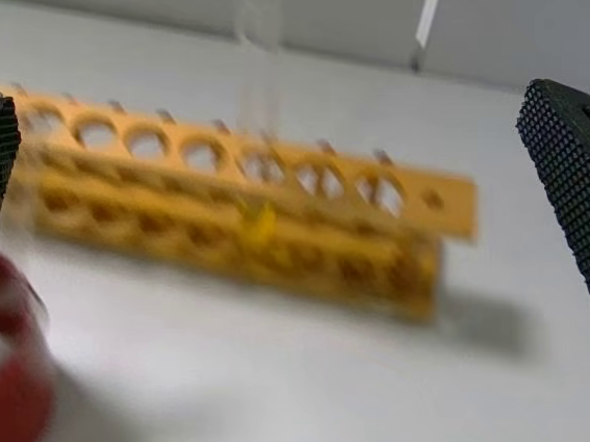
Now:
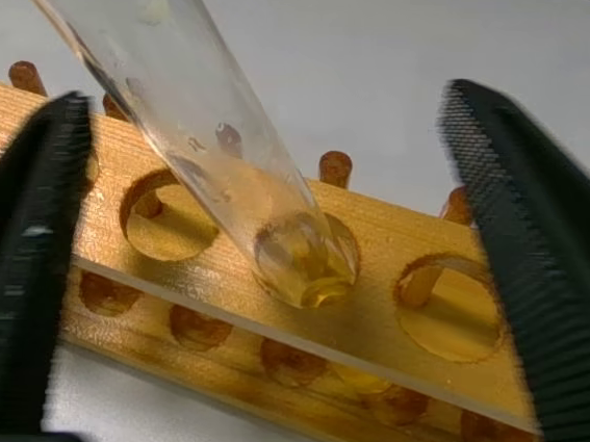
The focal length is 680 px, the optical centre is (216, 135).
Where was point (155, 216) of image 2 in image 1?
[174, 187]
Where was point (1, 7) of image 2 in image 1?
[58, 88]
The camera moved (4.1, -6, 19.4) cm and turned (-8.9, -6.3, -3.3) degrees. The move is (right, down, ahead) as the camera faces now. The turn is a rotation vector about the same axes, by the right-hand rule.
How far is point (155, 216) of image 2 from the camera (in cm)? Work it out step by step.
In image 1: (174, 187)
Lens distortion: small
Corrected for the turn = (174, 187) rotated by (8.9, 6.3, 3.3) degrees = (249, 81)
Parallax in y = 81 - 216 = -135 px
Pixels from centre = 81 - 135 = -54 px
Depth = (focal length · move down - pixels from centre · move ahead) / parallax = (680 · (-6) - (-54) · 19.4) / (-135) = (-4080 - (-1047.6)) / (-135) = -3032.4 / (-135) = 22.5 cm
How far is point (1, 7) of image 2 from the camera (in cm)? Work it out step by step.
In image 1: (58, 88)
Lens distortion: small
Corrected for the turn = (58, 88) rotated by (8.9, 6.3, 3.3) degrees = (138, -25)
Parallax in x = 138 - 1 = 137 px
Pixels from centre = 138 - 216 = -78 px
Depth = (focal length · move right - pixels from centre · move ahead) / parallax = (680 · 4.1 - (-78) · 19.4) / 137 = (2788 - (-1513.2)) / 137 = 4301.2 / 137 = 31.4 cm
